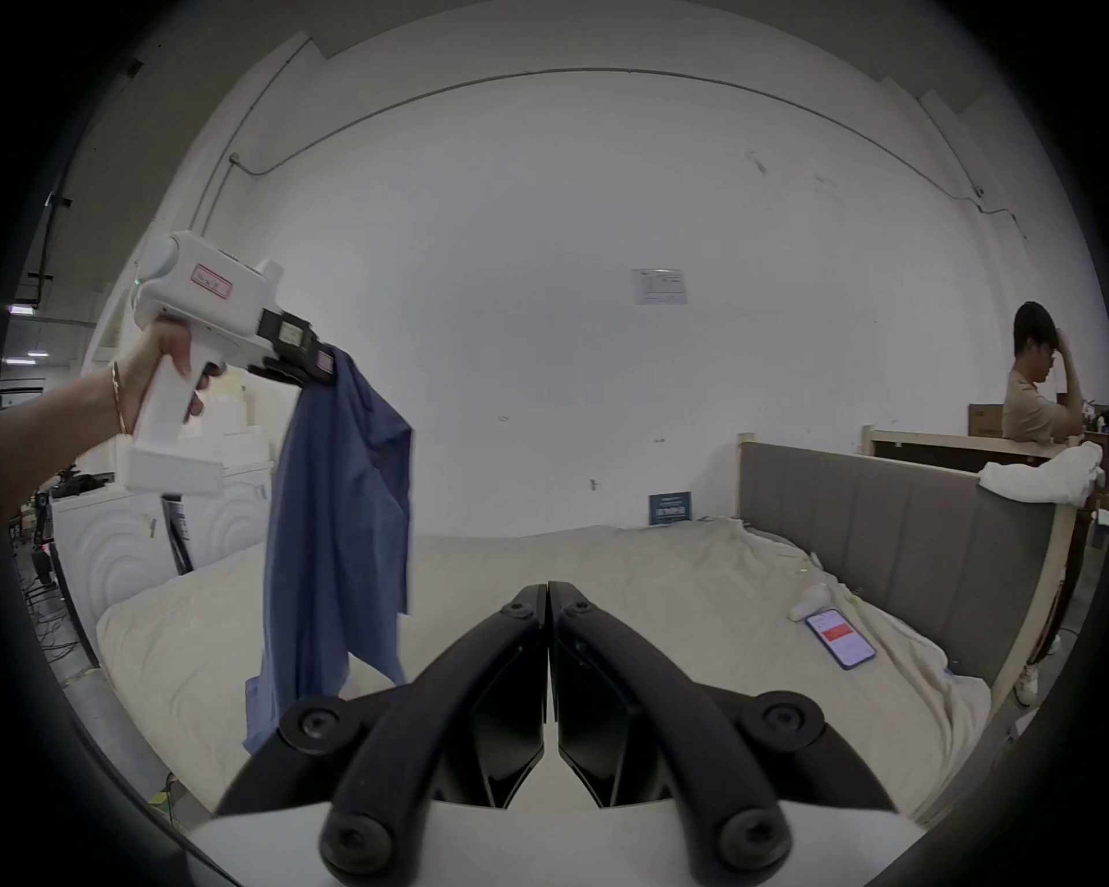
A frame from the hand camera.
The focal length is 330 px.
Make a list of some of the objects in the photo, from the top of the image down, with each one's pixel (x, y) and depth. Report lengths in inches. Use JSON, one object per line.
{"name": "white paper notice", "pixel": [653, 286], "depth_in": 47.7}
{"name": "dark blue sign", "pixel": [666, 508], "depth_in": 49.6}

